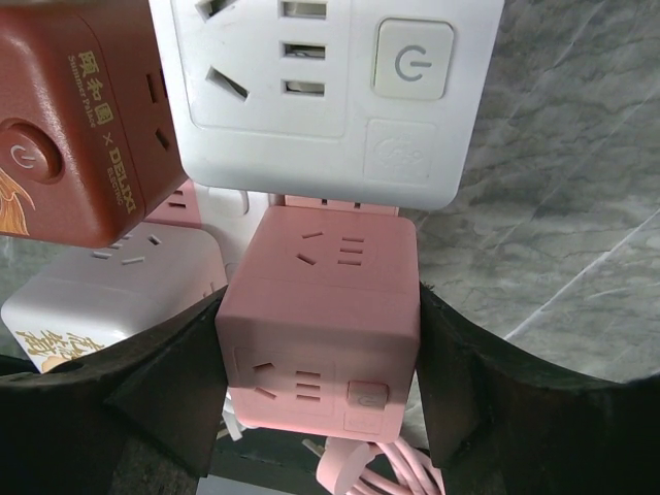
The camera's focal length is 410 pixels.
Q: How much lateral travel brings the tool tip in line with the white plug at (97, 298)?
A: 2.9 inches to the left
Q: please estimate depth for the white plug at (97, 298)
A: 5.2 inches
